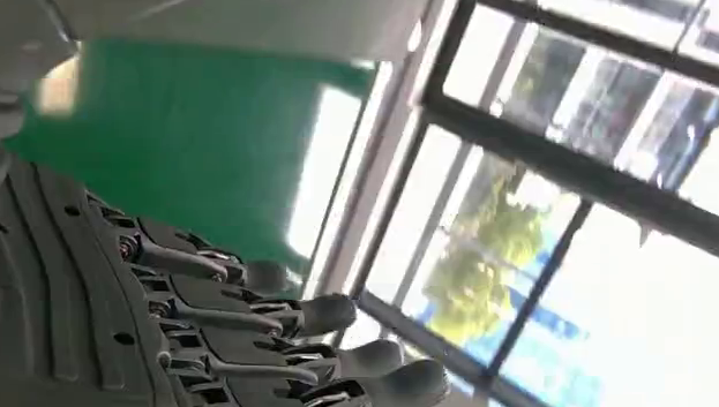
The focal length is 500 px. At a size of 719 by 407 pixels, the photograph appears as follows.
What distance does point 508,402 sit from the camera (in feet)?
8.730

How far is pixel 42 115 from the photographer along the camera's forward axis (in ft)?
1.314

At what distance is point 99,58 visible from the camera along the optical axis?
41.9 cm

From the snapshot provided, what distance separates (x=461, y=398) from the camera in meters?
2.666

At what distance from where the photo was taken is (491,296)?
270.7cm

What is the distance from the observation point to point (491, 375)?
2751mm

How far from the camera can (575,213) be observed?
2.470 metres

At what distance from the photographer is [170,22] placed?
0.416 m
